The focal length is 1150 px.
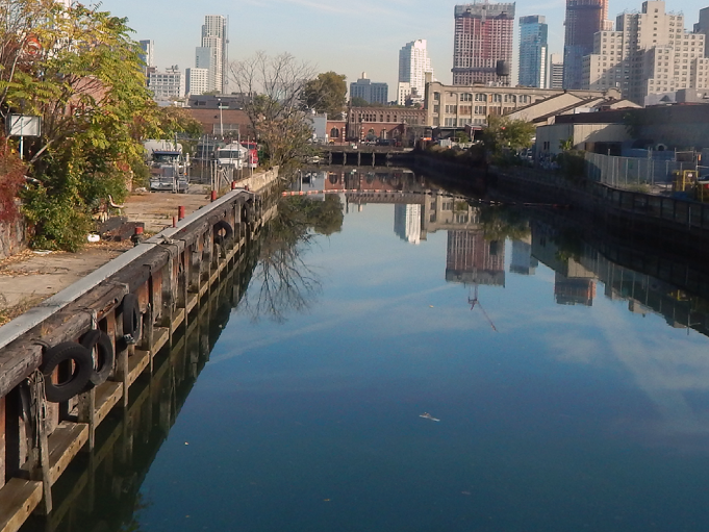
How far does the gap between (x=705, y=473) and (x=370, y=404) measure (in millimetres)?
6064

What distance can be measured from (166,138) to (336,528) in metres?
31.6

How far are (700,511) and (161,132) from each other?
2597cm

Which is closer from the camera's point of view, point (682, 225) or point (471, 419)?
point (471, 419)

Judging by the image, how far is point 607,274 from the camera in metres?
42.5

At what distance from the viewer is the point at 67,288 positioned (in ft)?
62.0

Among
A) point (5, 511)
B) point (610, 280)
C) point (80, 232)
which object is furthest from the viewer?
point (610, 280)

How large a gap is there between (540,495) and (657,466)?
246cm

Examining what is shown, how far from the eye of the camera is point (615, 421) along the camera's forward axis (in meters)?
19.5

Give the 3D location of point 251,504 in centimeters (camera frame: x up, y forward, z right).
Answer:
(-313, 1511, -135)

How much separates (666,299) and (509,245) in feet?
51.0

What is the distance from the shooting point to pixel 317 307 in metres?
31.7

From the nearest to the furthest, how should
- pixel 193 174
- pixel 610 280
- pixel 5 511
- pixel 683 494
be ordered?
1. pixel 5 511
2. pixel 683 494
3. pixel 610 280
4. pixel 193 174

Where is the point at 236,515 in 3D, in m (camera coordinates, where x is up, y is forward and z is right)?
(-3.20, 14.72, -1.50)

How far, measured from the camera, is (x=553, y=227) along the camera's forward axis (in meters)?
62.3

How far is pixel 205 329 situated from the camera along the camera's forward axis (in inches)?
1163

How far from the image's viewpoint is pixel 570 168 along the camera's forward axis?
7787cm

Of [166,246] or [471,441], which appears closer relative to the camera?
[471,441]

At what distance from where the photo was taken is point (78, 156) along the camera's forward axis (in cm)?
2773

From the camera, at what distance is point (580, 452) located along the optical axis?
57.5ft

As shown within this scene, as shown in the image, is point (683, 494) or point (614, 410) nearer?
point (683, 494)

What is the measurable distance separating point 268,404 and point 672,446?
7.04 metres

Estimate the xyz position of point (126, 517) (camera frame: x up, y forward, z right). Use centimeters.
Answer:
(-332, 1518, -300)
